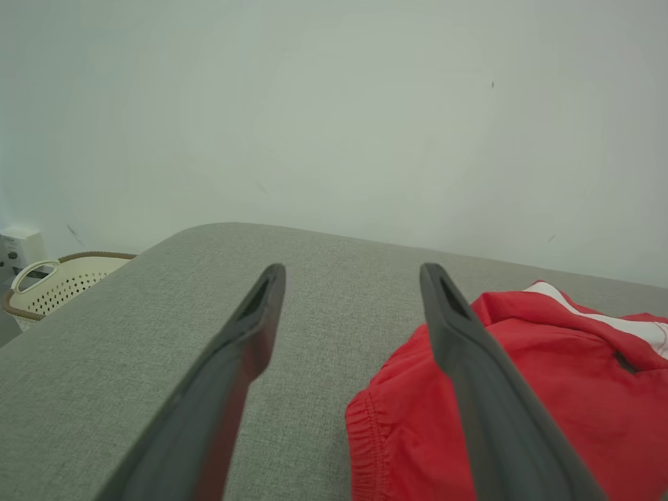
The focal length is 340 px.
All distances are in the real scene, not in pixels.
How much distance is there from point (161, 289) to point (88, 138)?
513 millimetres

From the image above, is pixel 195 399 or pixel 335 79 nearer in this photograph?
pixel 195 399

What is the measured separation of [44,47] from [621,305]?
997mm

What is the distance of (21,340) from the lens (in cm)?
28.1

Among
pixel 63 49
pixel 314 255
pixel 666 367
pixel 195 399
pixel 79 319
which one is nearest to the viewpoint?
pixel 195 399

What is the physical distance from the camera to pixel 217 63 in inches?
22.29

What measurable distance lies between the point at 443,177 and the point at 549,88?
0.206 metres

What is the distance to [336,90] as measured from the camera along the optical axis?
1.806 feet

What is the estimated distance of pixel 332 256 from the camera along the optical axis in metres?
0.415

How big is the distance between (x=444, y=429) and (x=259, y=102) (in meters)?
0.562

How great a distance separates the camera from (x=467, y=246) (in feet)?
2.019

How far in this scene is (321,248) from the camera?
1.441 feet

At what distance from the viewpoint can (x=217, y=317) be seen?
0.984 feet

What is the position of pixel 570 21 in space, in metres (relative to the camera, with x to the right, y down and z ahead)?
(0.344, -0.334, 0.459)

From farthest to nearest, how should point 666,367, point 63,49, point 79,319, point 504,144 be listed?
point 63,49
point 504,144
point 79,319
point 666,367

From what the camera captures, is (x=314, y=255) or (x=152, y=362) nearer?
(x=152, y=362)

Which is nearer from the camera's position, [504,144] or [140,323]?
[140,323]

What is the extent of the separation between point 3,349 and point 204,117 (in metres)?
0.461

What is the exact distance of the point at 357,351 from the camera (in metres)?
0.271

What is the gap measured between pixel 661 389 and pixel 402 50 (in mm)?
516

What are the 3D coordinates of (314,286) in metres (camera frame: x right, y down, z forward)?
(-0.020, 0.036, 0.347)

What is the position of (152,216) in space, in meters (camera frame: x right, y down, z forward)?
(-0.369, -0.070, 0.696)

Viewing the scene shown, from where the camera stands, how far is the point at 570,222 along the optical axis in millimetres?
569
